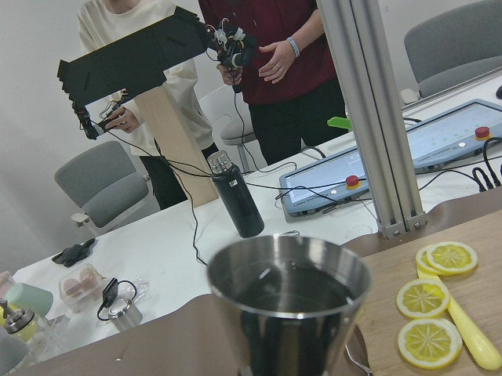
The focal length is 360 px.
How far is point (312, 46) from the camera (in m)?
1.287
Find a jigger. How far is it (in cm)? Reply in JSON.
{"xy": [285, 329], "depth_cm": 17.6}
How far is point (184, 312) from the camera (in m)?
0.597
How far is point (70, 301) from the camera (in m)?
0.921
